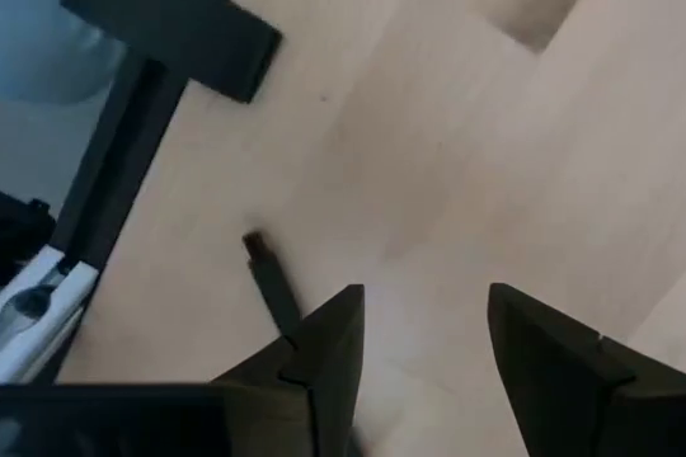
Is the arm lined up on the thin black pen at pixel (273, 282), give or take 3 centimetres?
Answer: no
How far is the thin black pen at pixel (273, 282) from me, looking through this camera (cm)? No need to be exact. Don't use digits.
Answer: fifteen centimetres
